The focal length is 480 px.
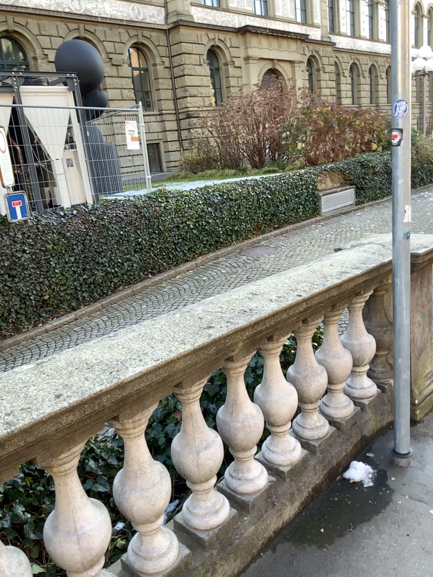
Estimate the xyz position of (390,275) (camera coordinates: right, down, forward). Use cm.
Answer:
(85, -3, 231)

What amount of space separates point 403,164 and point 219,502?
1.58 metres

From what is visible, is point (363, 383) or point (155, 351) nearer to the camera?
point (155, 351)

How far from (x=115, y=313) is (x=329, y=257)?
120cm

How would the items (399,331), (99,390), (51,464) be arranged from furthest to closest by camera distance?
(399,331) → (51,464) → (99,390)

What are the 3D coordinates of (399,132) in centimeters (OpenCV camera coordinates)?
(76, -62, 198)

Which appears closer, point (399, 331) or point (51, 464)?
point (51, 464)

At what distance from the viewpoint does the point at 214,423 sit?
91.3 inches

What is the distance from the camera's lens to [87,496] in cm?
218

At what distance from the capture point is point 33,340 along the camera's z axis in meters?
1.57

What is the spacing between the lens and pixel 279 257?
8.46ft

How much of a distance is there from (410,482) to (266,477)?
82 cm

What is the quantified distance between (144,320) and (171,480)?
0.73 m

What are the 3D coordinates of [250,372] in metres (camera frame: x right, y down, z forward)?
(0.19, 0.49, 2.61)

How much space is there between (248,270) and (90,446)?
1249 millimetres

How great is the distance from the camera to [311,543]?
6.61 feet

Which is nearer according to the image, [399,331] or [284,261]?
[399,331]

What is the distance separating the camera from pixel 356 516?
2146 millimetres

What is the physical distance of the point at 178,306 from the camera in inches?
71.2

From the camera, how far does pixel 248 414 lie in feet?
6.31

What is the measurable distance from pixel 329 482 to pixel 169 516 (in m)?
0.92

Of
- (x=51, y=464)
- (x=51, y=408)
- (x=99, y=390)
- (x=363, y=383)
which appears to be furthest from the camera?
(x=363, y=383)

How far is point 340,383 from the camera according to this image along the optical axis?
2514mm
